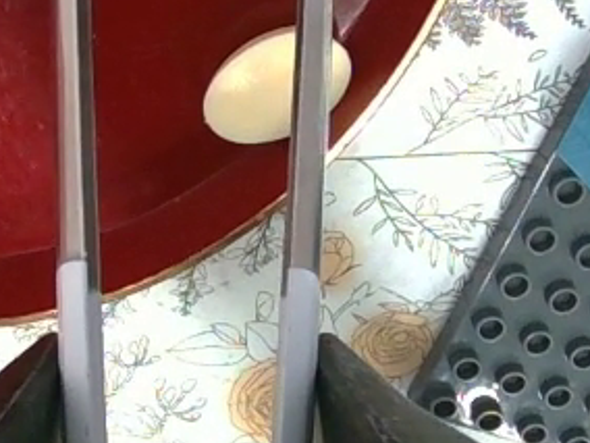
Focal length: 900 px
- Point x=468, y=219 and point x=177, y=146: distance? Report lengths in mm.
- About 91 mm
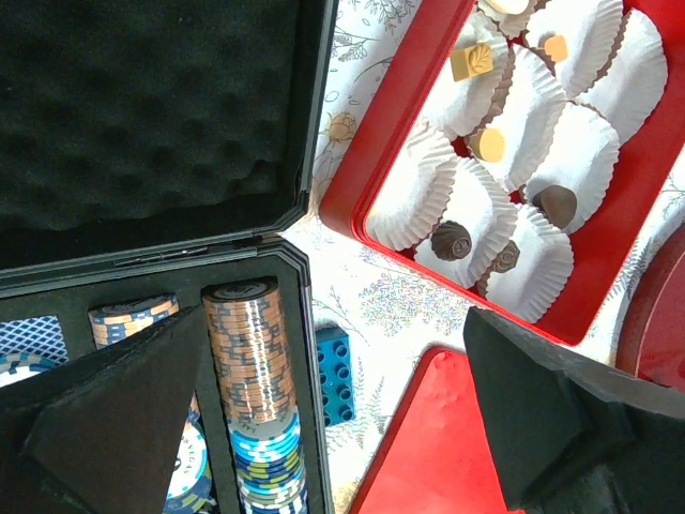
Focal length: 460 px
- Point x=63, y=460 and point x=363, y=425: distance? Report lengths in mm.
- About 296 mm
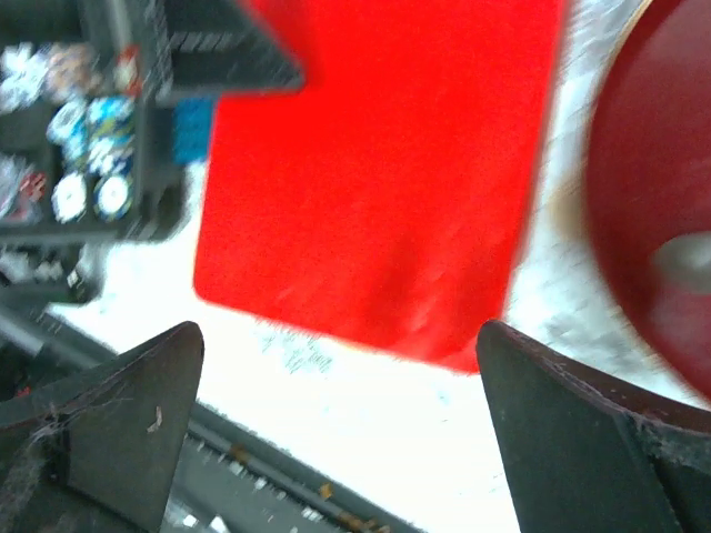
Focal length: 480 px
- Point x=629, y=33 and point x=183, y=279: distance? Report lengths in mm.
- About 360 mm
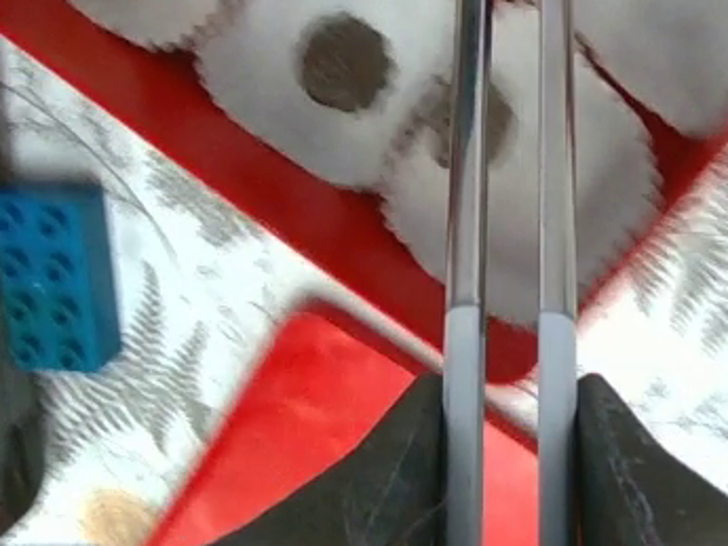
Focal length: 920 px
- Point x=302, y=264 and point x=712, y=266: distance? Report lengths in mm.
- About 137 mm
